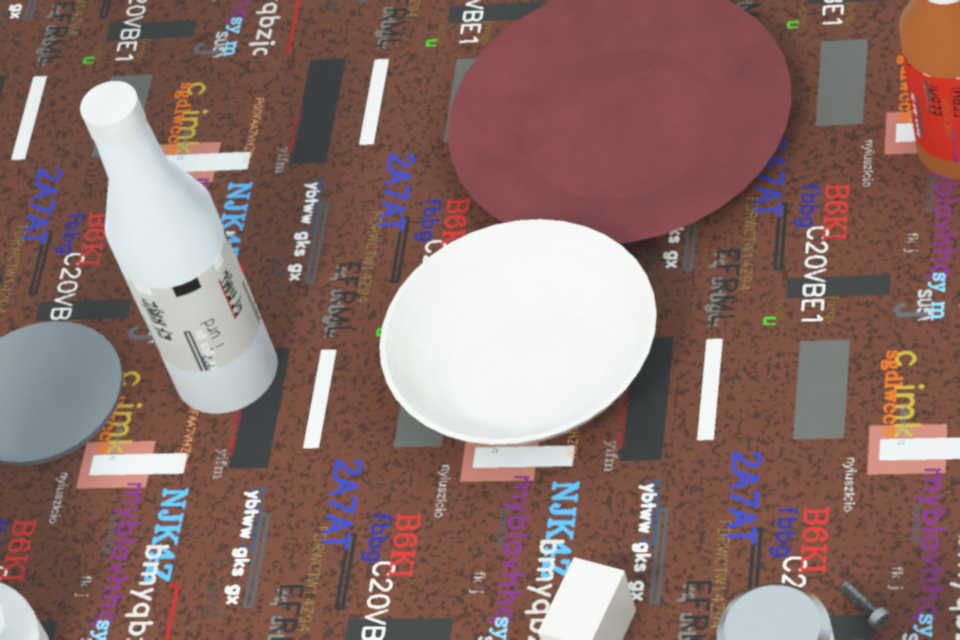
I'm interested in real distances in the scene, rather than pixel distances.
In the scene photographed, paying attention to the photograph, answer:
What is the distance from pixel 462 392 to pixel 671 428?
121 mm

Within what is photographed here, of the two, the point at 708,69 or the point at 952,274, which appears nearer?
the point at 952,274

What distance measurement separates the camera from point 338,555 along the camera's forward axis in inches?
67.14

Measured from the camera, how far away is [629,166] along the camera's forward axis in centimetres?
182.8

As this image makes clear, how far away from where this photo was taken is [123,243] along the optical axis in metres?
1.677

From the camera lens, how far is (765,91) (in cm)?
183.0

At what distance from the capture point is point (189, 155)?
191.0cm

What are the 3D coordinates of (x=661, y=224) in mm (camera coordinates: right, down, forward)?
(102, -54, 1783)

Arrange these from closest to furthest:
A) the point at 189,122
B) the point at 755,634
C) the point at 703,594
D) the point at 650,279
1. the point at 755,634
2. the point at 703,594
3. the point at 650,279
4. the point at 189,122

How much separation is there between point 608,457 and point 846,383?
0.441ft

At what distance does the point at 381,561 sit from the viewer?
5.568 feet

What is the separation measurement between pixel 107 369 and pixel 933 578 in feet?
1.631

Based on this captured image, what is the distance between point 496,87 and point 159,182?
29.1 centimetres

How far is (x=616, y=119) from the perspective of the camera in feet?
6.077

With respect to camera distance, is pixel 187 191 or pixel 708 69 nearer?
pixel 187 191

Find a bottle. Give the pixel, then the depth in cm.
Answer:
[178,261], 168.0 cm

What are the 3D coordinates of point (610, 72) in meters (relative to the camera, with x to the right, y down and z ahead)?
(0.077, -0.147, 1.876)

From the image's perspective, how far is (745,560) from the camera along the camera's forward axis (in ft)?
5.416

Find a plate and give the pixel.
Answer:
[620, 114]
